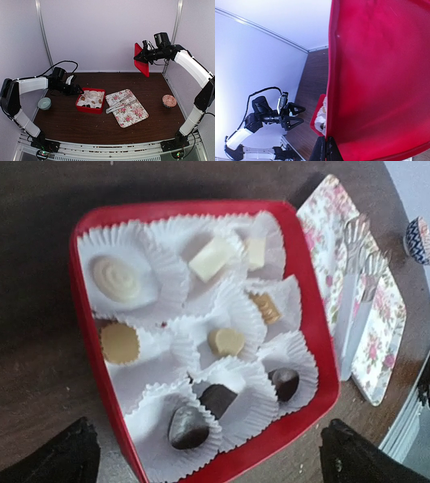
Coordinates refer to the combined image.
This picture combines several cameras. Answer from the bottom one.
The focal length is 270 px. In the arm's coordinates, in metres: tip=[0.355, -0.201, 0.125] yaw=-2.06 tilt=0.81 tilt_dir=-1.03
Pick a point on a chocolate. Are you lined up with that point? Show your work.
Chocolate: at (225, 341)
Spot straight below the gripper: (145, 404)
Offset right in the image ~ 0.066 m
Offset up in the image ~ 0.046 m
Image right, in the arm's axes = (cos(yaw), sin(yaw)) = (cos(-2.06), sin(-2.06)) = (-0.470, -0.883)
Image up, in the arm's axes = (-sin(yaw), cos(yaw)) = (0.883, -0.470)
Move = offset right * image right + offset up * image up = 0.066 * (-0.470, -0.883) + 0.046 * (0.883, -0.470) = (0.010, -0.080) m
Target = tip + move = (0.355, -0.201) + (0.010, -0.080) = (0.365, -0.281) m
Length of the move = sqrt(0.010**2 + (-0.080)**2) = 0.081 m
Lined up (within 0.02 m)? 0.081 >= 0.02, so no
